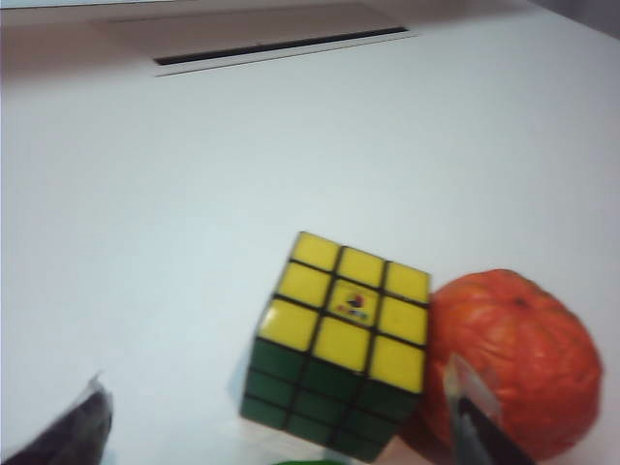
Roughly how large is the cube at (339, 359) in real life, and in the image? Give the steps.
Physical size ≈ 7.7 cm
Opposite edges: (312, 441), (374, 255)
Apparent size = √((374 - 312)² + (441 - 255)²) = 196 px
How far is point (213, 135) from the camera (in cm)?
32.0
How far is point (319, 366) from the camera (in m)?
0.141
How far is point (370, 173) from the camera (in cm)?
32.8
